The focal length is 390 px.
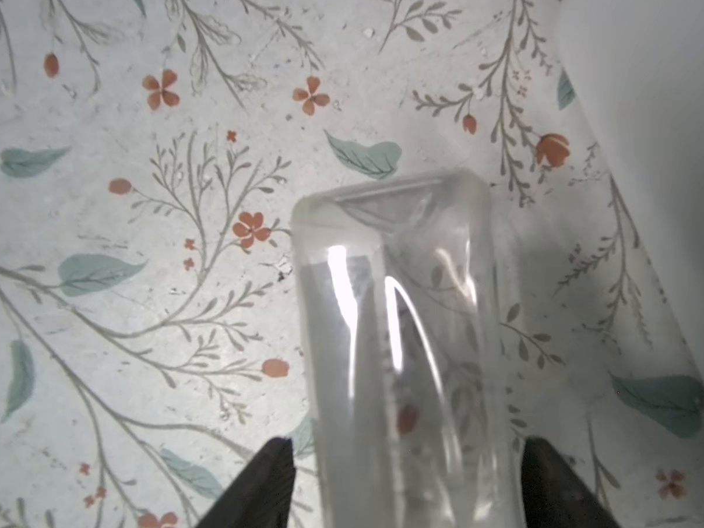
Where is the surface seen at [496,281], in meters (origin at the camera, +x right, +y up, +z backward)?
(0.051, -0.006, -0.131)

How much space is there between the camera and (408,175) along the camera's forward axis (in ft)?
0.444

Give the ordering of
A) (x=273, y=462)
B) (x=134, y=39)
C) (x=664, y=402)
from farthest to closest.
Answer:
(x=134, y=39) > (x=664, y=402) > (x=273, y=462)

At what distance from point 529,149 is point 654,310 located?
0.068 metres

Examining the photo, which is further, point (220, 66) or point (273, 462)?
point (220, 66)

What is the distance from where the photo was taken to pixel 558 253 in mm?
128

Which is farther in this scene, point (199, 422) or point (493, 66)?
point (199, 422)

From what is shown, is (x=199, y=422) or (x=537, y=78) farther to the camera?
(x=199, y=422)

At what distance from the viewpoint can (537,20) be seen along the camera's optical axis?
0.414ft

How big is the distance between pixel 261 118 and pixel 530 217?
101 mm

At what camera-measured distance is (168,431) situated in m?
0.153

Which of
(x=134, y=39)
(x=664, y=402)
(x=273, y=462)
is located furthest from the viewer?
(x=134, y=39)

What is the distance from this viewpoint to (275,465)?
90 mm

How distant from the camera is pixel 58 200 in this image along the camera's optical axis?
15.8 cm

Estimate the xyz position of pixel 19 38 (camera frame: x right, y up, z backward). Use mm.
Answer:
(-120, 79, -159)

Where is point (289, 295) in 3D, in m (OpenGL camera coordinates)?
(-0.021, -0.010, -0.145)

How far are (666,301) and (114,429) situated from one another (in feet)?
0.648

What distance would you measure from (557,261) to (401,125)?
0.233 ft

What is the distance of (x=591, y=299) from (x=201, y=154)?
14.6 centimetres

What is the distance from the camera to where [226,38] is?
0.146 meters

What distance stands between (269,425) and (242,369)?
0.021m

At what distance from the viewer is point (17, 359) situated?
0.532 ft

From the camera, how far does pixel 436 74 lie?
0.437ft
